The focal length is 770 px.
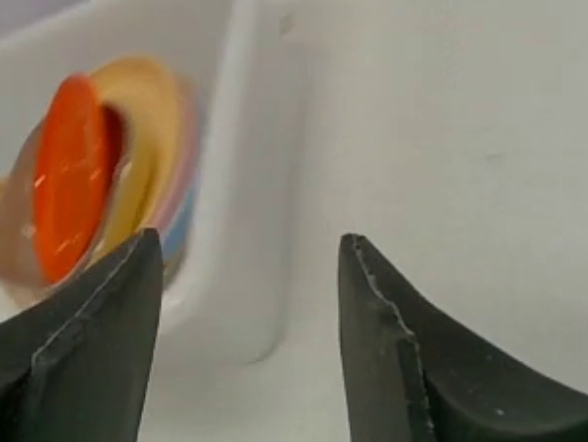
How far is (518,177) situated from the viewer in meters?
0.479

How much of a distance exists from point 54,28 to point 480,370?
604mm

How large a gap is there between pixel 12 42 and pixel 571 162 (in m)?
0.458

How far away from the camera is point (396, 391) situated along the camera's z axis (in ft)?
0.255

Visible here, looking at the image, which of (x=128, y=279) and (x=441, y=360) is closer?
(x=441, y=360)

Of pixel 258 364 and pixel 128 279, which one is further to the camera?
pixel 258 364

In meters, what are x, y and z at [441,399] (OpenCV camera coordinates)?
(0.014, 0.017, 0.074)

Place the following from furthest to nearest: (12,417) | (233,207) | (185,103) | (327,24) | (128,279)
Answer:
(327,24), (185,103), (233,207), (128,279), (12,417)

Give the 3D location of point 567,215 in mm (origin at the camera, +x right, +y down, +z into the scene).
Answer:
(158, -4, 449)

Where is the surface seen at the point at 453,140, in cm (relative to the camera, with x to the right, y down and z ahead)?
(10.7, -5.5, 51.8)

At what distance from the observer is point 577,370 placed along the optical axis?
1.317 feet

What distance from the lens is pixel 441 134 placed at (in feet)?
1.724

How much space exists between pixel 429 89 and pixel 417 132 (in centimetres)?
3.8

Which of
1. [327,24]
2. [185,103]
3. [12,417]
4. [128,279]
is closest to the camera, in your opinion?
[12,417]

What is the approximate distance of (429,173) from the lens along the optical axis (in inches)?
20.20

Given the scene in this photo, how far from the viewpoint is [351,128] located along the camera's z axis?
1.869ft

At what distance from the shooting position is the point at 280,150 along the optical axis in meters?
0.545

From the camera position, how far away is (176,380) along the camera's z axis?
0.532 m

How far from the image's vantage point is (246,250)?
449mm

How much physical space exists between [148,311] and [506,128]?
1.342 ft

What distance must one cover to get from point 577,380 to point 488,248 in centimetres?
9.6

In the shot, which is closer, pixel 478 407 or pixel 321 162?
pixel 478 407

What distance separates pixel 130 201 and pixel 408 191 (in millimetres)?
185
